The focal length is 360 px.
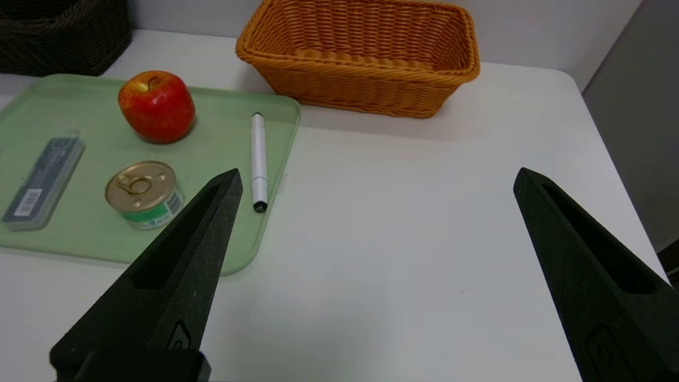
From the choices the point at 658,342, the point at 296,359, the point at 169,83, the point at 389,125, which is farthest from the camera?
the point at 389,125

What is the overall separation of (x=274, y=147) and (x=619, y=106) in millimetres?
850

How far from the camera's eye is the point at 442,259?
1.147ft

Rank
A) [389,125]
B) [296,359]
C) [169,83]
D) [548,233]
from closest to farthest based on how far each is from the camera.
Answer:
[548,233], [296,359], [169,83], [389,125]

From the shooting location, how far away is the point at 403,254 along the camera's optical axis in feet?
1.16

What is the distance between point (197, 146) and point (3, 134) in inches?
9.45

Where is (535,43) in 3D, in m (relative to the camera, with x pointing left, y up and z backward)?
(-0.303, 0.228, -0.546)

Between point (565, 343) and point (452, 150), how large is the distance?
0.24m

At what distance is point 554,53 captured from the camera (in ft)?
1.82

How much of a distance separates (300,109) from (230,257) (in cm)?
22.2

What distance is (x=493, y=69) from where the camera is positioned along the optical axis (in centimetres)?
56.4

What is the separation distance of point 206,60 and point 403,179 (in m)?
0.37

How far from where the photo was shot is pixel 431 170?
424 mm

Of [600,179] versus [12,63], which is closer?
[600,179]

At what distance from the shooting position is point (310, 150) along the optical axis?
0.44 m

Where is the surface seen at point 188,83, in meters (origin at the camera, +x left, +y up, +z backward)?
(0.220, 0.157, -0.525)

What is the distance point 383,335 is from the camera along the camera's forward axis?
0.995ft

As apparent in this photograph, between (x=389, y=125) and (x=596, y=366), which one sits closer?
(x=596, y=366)

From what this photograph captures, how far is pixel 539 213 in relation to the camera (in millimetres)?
102

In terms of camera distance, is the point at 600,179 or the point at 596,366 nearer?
the point at 596,366

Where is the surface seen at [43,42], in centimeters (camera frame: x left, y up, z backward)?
(37.5, 18.9, -46.1)

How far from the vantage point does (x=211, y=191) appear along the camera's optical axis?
0.10 m

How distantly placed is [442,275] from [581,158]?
0.26 m
